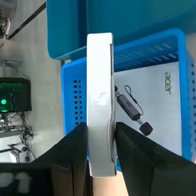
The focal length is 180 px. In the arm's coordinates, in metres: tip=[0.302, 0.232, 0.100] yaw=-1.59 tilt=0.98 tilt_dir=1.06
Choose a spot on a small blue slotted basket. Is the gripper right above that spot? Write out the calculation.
Small blue slotted basket: pixel (167, 92)
Where the gripper would land: (170, 123)
Gap right in the picture ≈ 0.001 m
Gap up in the picture ≈ 0.028 m
Picture right, in the arm's axes = (cos(yaw), sin(yaw)) = (cos(-1.59), sin(-1.59)) = (-0.019, -1.000)
Picture up, in the arm's axes = (-sin(yaw), cos(yaw)) = (1.000, -0.019)
Move = gap right × picture right + gap up × picture up = 0.001 × (-0.019, -1.000) + 0.028 × (1.000, -0.019) = (0.028, -0.002) m
New position = tip + move = (0.302, 0.232) + (0.028, -0.002) = (0.330, 0.230) m
Distance to move = √(0.028² + (-0.002)²) = 0.028 m
Lined up (within 0.02 m)? 0.028 ≥ 0.02, so no
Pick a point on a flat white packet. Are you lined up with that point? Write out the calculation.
Flat white packet: pixel (99, 98)
Where the gripper would land: (170, 123)
Gap right in the picture ≈ 0.010 m, ignoring height (the point only appears left of the landing spot because of the viewpoint)
Gap up in the picture ≈ 0.019 m
Picture right, in the arm's axes = (cos(yaw), sin(yaw)) = (cos(-1.59), sin(-1.59)) = (-0.019, -1.000)
Picture up, in the arm's axes = (-sin(yaw), cos(yaw)) = (1.000, -0.019)
Move = gap right × picture right + gap up × picture up = 0.010 × (-0.019, -1.000) + 0.019 × (1.000, -0.019) = (0.019, -0.010) m
New position = tip + move = (0.302, 0.232) + (0.019, -0.010) = (0.321, 0.222) m
Distance to move = √(0.019² + (-0.010)²) = 0.021 m
Lined up (within 0.02 m)? 0.021 ≥ 0.02, so no
